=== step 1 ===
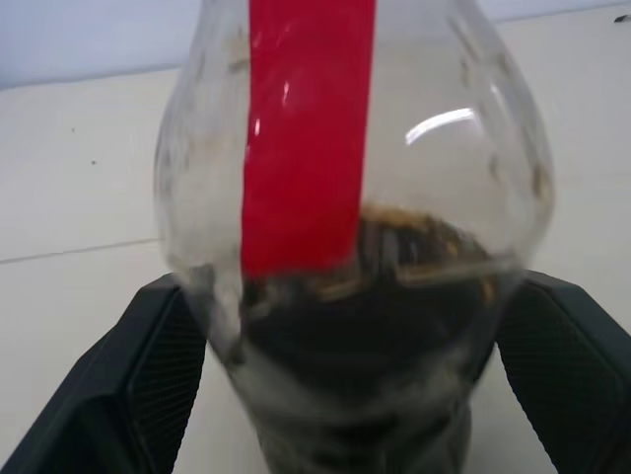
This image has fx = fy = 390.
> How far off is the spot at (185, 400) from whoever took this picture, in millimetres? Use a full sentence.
Along the camera's viewing axis, the spot at (185, 400) is 75 mm out.
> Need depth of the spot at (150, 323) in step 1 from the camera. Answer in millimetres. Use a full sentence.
The spot at (150, 323) in step 1 is at a depth of 67 mm.
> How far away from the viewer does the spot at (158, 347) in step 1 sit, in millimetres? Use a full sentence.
In camera coordinates, the spot at (158, 347) in step 1 has a depth of 66 mm.
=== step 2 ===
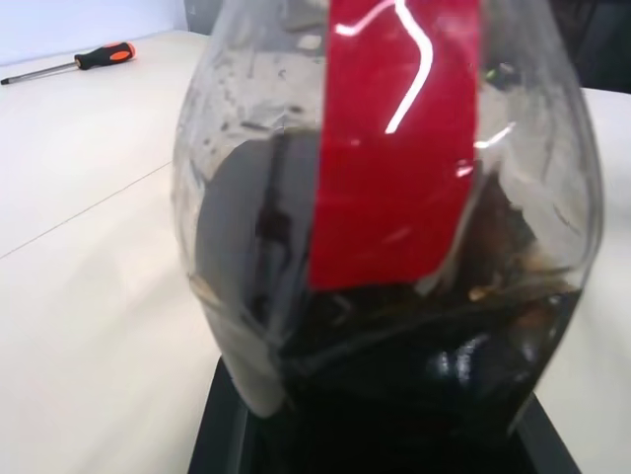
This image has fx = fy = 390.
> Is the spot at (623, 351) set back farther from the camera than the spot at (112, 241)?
no
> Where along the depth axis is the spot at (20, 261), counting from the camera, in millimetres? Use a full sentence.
The photo places the spot at (20, 261) at a depth of 224 mm.
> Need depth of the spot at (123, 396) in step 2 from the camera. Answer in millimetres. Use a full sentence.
In camera coordinates, the spot at (123, 396) in step 2 has a depth of 161 mm.
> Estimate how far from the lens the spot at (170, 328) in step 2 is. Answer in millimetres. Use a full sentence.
Measured from the camera, the spot at (170, 328) in step 2 is 190 mm away.
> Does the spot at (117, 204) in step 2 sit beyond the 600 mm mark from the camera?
no
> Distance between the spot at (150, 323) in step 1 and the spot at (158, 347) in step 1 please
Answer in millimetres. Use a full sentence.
Measured in 3D, the distance from the spot at (150, 323) in step 1 to the spot at (158, 347) in step 1 is 4 mm.
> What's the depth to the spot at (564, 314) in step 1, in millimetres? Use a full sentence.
The spot at (564, 314) in step 1 lies at roughly 70 mm from the camera.
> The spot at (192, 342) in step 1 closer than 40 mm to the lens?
no
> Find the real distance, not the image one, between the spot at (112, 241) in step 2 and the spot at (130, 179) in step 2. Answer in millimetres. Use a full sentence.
The estimated distance from the spot at (130, 179) in step 2 to the spot at (112, 241) in step 2 is 81 mm.
